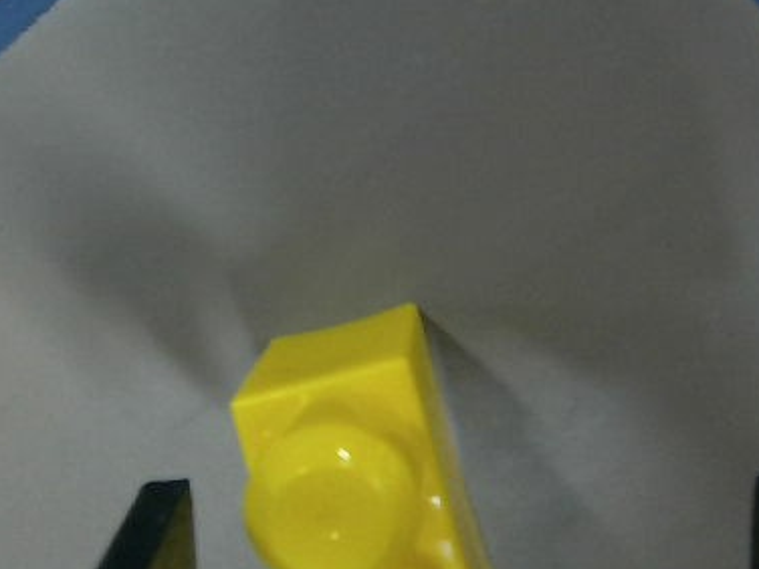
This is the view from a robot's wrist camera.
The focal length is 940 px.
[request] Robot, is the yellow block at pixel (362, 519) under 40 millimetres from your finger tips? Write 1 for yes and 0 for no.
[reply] 1
